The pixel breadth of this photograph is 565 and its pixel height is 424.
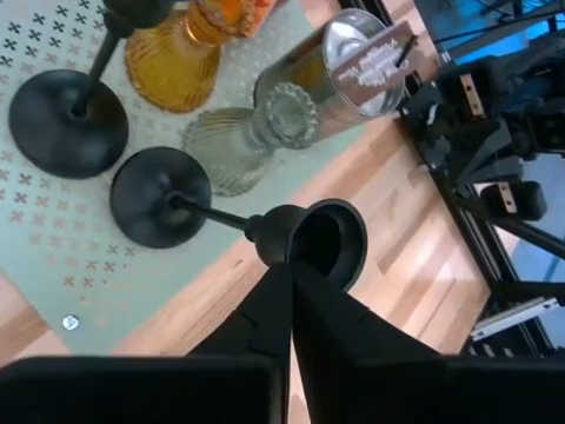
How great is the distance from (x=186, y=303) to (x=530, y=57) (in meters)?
0.475

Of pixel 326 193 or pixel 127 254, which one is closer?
pixel 127 254

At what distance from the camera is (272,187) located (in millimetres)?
320

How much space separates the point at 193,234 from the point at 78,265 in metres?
0.078

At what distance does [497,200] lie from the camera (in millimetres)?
467

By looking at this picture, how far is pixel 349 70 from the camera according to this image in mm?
240

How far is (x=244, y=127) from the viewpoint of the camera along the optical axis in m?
0.251

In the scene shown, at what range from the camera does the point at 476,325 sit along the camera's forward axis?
0.741 m

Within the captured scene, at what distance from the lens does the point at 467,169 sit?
1.362 feet

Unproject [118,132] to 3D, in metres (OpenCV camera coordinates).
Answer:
(-0.108, -0.052, 0.244)

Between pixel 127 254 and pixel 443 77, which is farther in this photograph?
pixel 443 77

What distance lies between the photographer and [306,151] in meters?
0.346

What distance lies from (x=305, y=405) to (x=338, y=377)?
489 millimetres

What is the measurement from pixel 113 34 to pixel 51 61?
0.134 m

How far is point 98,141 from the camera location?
23.4cm

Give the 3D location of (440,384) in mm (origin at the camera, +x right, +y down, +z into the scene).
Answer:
(15, 16, 37)

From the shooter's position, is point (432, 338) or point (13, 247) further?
point (432, 338)

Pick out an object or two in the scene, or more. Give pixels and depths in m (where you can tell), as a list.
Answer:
- grey-olive holder (248, 134): 0.250 m
- amber glass holder (177, 53)
- black bell-shaped holder (66, 106): 0.220 m
